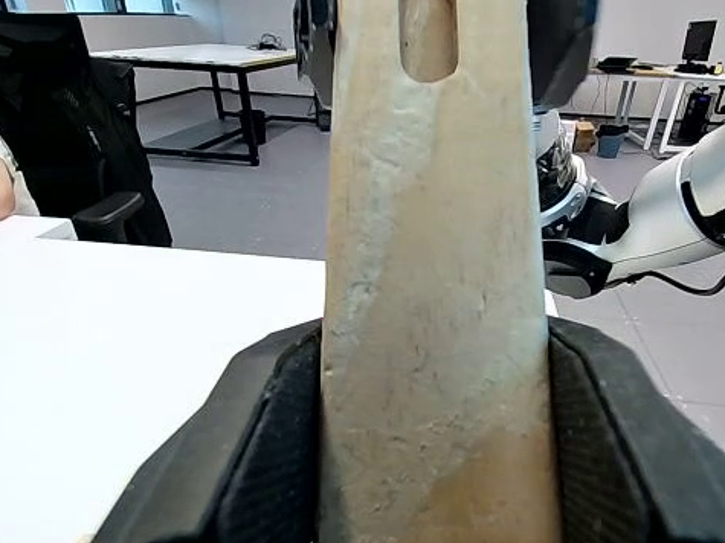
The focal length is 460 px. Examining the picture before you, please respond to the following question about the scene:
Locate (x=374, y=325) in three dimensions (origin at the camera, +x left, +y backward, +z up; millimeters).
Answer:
(-2, -77, -9)

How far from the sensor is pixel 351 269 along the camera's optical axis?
79 mm

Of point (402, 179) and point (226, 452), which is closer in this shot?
point (226, 452)

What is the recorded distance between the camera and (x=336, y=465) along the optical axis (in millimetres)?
74

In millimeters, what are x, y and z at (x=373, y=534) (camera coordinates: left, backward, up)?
(-2, -71, -42)

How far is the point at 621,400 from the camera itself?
0.06 metres

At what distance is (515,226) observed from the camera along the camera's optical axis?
0.08m

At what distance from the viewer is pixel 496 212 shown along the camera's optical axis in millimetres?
77

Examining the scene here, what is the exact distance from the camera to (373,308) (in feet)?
0.25

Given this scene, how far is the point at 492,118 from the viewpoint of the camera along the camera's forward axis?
0.264 feet

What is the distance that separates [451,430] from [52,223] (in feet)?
2.88

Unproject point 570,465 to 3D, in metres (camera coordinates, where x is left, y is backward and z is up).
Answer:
(-0.031, -0.065, -0.029)

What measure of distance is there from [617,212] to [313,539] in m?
0.37

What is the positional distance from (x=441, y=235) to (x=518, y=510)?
46mm

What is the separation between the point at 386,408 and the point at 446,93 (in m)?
0.06

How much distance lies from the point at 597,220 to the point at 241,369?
1.194 feet

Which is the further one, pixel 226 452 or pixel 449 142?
pixel 449 142

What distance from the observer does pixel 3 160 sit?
837 millimetres

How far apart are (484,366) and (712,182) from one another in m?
0.33

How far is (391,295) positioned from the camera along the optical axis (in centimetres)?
7.7
